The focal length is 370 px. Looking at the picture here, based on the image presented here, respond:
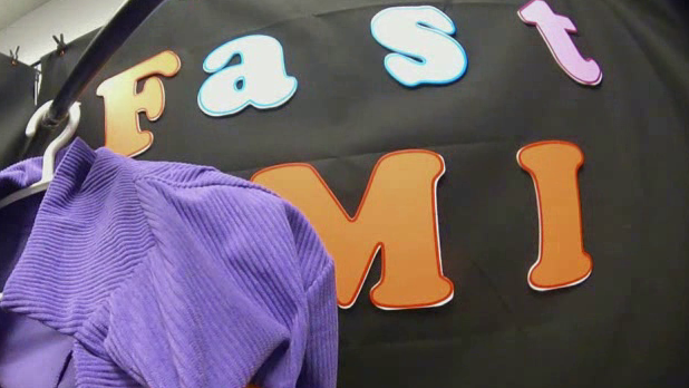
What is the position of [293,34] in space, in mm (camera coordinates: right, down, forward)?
(-88, -438, 786)

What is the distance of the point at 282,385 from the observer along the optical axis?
12.4 centimetres

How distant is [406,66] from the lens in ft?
2.428

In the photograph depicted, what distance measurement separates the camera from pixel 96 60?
18.5cm

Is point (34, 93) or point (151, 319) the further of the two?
point (34, 93)

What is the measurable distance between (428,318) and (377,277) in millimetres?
137

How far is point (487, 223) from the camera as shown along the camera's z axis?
65.9 centimetres

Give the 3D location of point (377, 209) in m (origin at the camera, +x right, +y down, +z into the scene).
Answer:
(0.063, 0.031, 0.675)

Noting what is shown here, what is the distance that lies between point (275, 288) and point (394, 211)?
1.794ft

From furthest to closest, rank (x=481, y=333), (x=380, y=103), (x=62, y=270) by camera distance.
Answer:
(x=380, y=103) > (x=481, y=333) > (x=62, y=270)

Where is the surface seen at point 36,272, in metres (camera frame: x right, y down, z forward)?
(-0.146, 0.043, 0.120)

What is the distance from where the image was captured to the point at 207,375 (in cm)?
9.7

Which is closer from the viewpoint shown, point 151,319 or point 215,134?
point 151,319

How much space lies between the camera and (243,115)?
74.1cm

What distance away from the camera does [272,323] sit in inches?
5.04

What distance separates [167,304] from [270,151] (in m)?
0.633

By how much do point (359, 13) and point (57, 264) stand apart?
872mm

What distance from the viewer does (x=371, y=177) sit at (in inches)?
27.12

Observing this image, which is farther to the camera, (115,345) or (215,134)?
(215,134)

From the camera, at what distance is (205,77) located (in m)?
0.775

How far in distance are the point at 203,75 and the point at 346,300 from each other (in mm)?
661

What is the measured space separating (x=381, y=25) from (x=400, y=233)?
53.7cm

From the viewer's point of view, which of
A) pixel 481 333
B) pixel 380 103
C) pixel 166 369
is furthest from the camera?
pixel 380 103
